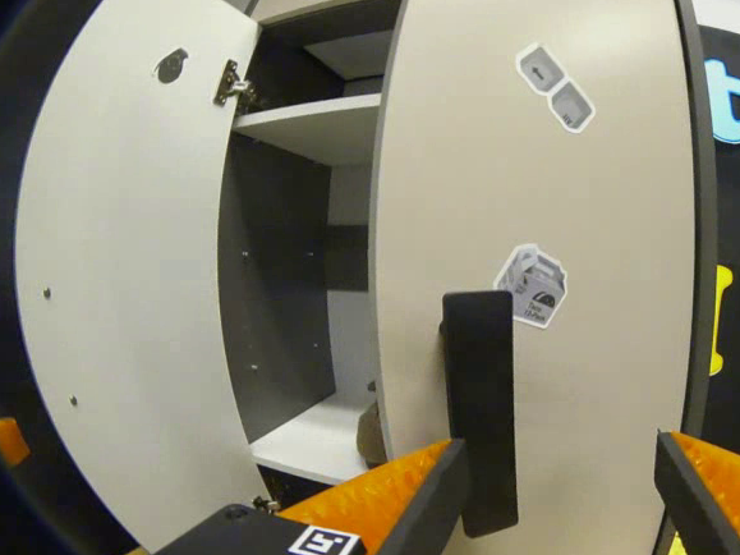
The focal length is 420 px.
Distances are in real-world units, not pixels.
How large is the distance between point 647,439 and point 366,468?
322 millimetres

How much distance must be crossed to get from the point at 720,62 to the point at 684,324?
1.10 metres

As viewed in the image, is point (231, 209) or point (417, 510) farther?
point (231, 209)

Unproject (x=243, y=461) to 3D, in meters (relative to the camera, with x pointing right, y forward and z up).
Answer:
(-0.185, 0.458, -0.248)

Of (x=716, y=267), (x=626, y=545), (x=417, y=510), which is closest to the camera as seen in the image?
(x=417, y=510)

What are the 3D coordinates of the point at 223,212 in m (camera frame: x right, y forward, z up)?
(-0.182, 0.465, 0.079)

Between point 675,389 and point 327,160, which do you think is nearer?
point 675,389

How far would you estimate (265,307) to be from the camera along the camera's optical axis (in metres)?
0.56

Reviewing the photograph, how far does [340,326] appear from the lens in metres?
0.73

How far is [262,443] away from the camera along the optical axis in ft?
1.70

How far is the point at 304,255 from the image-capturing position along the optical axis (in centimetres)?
65.5

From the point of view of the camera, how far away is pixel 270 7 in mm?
402

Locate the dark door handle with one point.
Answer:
(481, 409)

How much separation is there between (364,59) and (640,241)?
20.53 inches

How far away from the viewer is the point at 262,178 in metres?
0.54

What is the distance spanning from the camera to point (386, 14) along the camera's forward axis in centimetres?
40.7

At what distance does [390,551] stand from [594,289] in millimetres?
247

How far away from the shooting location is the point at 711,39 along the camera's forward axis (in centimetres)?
69.6
